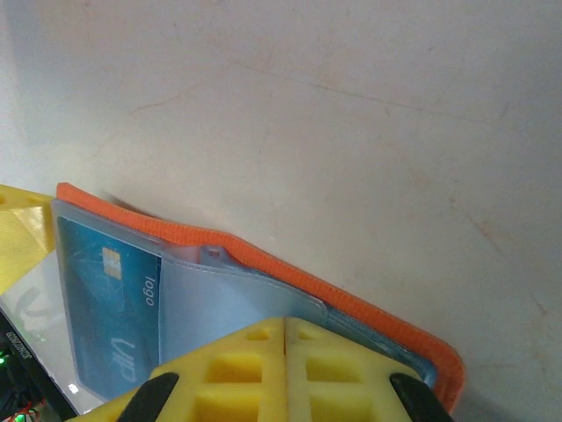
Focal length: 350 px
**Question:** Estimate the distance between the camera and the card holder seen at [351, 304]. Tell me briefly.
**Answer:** Close to 3.4 inches.

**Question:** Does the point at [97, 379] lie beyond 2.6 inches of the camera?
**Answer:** yep

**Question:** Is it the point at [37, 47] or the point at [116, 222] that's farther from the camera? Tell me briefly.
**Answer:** The point at [37, 47] is more distant.

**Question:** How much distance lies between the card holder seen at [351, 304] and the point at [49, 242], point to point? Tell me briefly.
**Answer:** Straight line: 5.5 inches.

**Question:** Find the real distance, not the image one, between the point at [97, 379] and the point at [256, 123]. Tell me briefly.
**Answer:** Looks like 5.4 inches.

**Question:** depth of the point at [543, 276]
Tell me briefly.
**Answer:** I'd estimate 2.4 inches.

